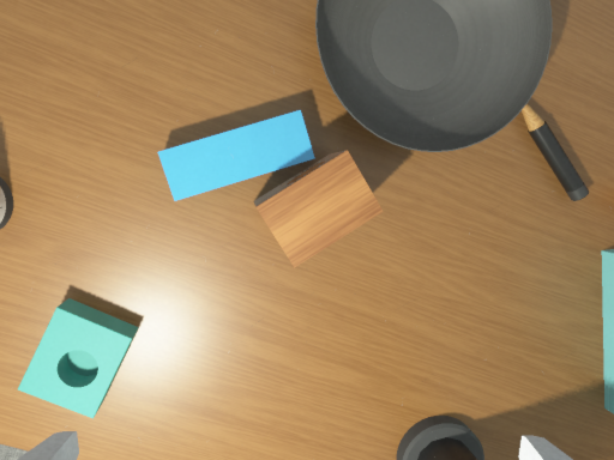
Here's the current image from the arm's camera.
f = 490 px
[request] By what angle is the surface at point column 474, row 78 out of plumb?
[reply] approximately 60°
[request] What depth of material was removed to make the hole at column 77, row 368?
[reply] approximately 2.5 cm
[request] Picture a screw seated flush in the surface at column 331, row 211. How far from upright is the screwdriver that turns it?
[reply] approximately 0°
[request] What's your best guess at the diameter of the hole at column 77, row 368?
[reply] approximately 3.4 cm
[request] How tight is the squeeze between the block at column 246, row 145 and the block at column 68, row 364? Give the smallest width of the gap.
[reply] approximately 12.7 cm
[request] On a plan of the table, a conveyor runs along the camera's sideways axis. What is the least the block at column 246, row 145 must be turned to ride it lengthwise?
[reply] approximately 17°
